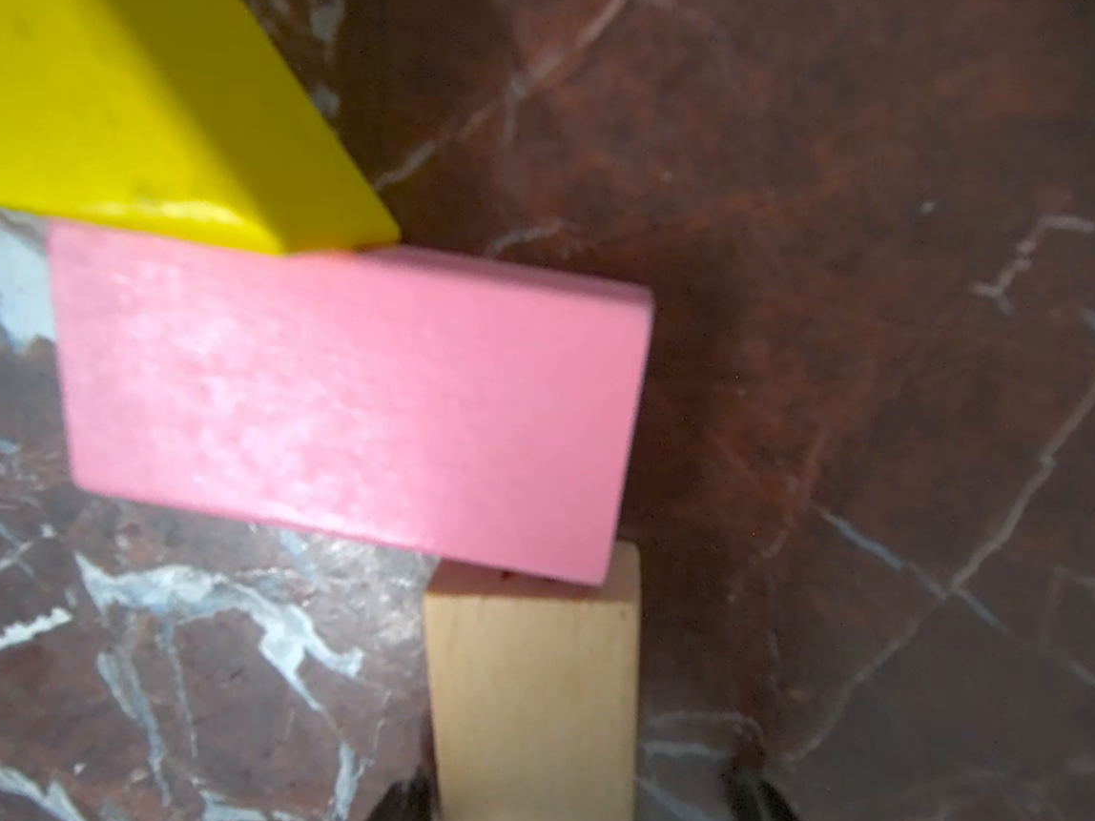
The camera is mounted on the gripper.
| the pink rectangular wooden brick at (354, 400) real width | 0.029 m |
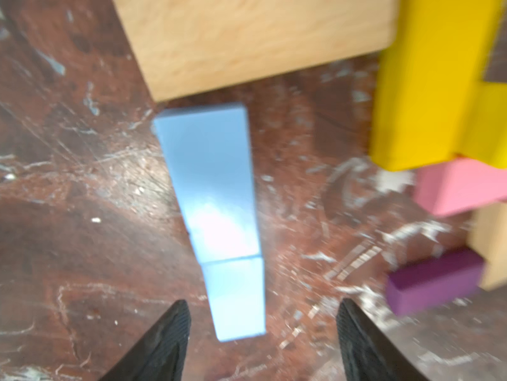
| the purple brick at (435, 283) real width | 0.032 m |
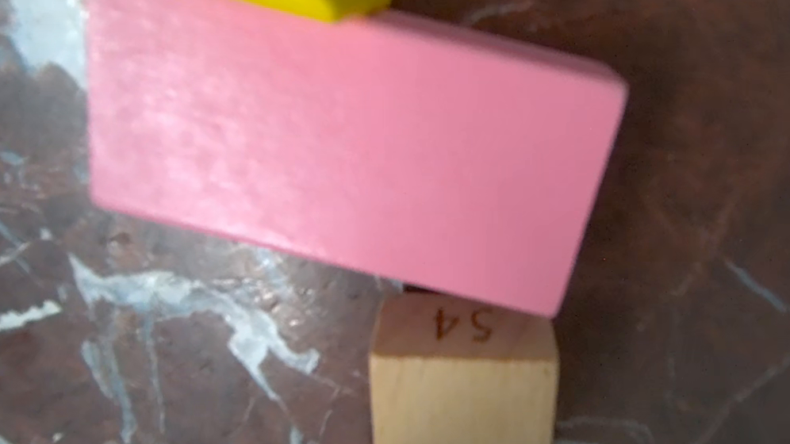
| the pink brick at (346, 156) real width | 0.029 m |
